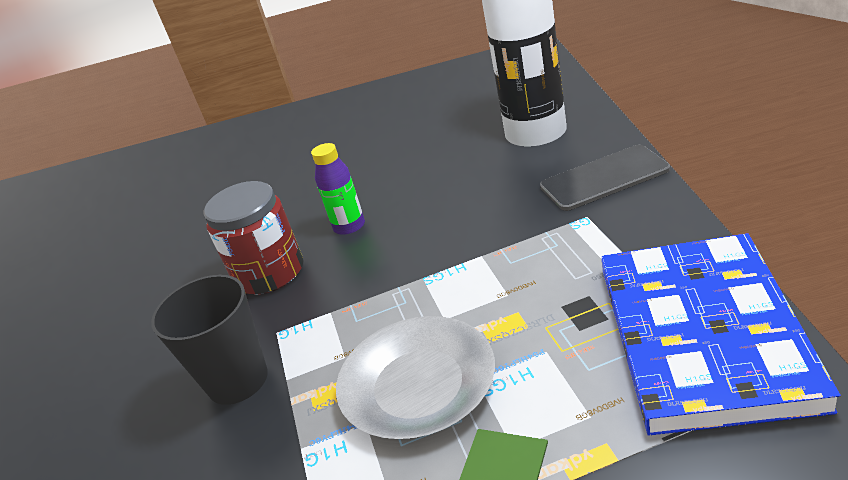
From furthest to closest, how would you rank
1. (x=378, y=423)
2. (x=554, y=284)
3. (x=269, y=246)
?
(x=269, y=246) > (x=554, y=284) > (x=378, y=423)

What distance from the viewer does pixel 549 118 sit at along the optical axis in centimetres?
98.6

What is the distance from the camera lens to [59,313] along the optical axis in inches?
36.56

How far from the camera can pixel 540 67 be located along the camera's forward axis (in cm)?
94.1

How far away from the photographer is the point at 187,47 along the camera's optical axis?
2627 millimetres

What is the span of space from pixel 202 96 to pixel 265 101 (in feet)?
0.762

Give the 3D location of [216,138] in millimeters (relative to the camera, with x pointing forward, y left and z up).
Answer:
(1262, 361, 177)

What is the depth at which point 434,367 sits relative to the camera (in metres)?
0.701

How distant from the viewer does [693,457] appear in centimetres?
57.0

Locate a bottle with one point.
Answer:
(337, 190)

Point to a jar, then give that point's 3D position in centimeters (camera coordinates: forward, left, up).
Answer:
(253, 236), at (81.5, 19.1, 0.4)

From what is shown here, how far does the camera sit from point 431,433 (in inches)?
24.40

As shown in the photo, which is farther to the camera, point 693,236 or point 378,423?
point 693,236

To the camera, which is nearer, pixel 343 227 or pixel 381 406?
pixel 381 406

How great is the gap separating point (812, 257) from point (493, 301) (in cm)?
152.5

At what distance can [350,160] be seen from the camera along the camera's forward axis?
1.090m

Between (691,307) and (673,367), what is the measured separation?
7.7 centimetres

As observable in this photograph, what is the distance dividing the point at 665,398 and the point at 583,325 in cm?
13.2

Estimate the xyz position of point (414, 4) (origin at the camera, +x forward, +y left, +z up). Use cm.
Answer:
(437.1, 5.7, 141.9)
